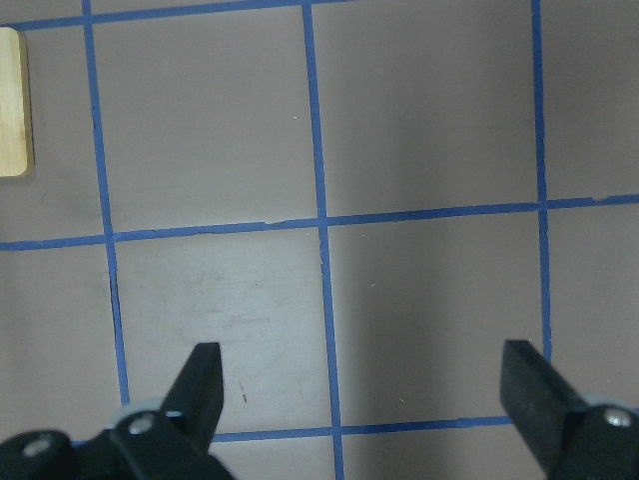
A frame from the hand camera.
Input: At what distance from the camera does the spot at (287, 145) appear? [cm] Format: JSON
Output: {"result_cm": 51.0}
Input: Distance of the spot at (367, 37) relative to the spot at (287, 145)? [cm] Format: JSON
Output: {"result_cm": 14.3}
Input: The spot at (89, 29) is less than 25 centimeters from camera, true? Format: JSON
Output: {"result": false}
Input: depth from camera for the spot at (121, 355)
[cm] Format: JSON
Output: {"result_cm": 53.2}
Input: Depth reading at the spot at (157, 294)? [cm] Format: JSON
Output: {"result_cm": 52.6}
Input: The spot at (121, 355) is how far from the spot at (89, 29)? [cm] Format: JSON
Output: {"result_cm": 36.2}
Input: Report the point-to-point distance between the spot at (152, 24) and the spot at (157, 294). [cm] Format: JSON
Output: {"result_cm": 29.5}
